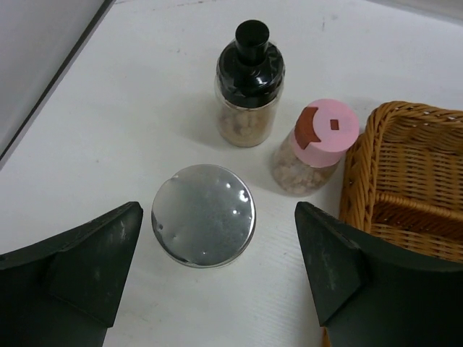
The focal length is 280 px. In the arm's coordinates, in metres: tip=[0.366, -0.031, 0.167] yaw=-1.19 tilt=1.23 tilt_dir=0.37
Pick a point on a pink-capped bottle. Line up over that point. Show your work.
Pink-capped bottle: pixel (317, 144)
Where the gripper would land: (217, 210)
Gap right in the picture ≈ 0.074 m
Gap up in the picture ≈ 0.060 m
Picture right, in the arm's axes = (cos(yaw), sin(yaw)) = (cos(-1.19), sin(-1.19)) = (0.372, -0.928)
Picture up, in the arm's axes = (-sin(yaw), cos(yaw)) = (0.928, 0.372)
Move = gap right × picture right + gap up × picture up = 0.074 × (0.372, -0.928) + 0.060 × (0.928, 0.372) = (0.083, -0.046) m
Goal = tip + move = (0.366, -0.031) + (0.083, -0.046) = (0.449, -0.077) m
Length of the move = √(0.083² + (-0.046)²) = 0.095 m
Lined up to begin with (within 0.02 m)? 0.095 ≥ 0.02, so no
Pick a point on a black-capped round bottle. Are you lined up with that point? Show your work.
Black-capped round bottle: pixel (250, 83)
Where the gripper would land: (217, 210)
Gap right in the picture ≈ 0.026 m
Gap up in the picture ≈ 0.113 m
Picture right, in the arm's axes = (cos(yaw), sin(yaw)) = (cos(-1.19), sin(-1.19)) = (0.372, -0.928)
Picture up, in the arm's axes = (-sin(yaw), cos(yaw)) = (0.928, 0.372)
Move = gap right × picture right + gap up × picture up = 0.026 × (0.372, -0.928) + 0.113 × (0.928, 0.372) = (0.115, 0.018) m
Goal = tip + move = (0.366, -0.031) + (0.115, 0.018) = (0.481, -0.013) m
Length of the move = √(0.115² + 0.018²) = 0.116 m
Lined up (within 0.02 m)? 0.116 ≥ 0.02, so no
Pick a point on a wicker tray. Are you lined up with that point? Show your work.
Wicker tray: pixel (412, 181)
Where the gripper would land: (217, 210)
Gap right in the picture ≈ 0.209 m
Gap up in the picture ≈ 0.064 m
Picture right, in the arm's axes = (cos(yaw), sin(yaw)) = (cos(-1.19), sin(-1.19)) = (0.372, -0.928)
Picture up, in the arm's axes = (-sin(yaw), cos(yaw)) = (0.928, 0.372)
Move = gap right × picture right + gap up × picture up = 0.209 × (0.372, -0.928) + 0.064 × (0.928, 0.372) = (0.137, -0.170) m
Goal = tip + move = (0.366, -0.031) + (0.137, -0.170) = (0.503, -0.201) m
Length of the move = √(0.137² + (-0.170)²) = 0.218 m
Lined up (within 0.02 m)? 0.218 ≥ 0.02, so no
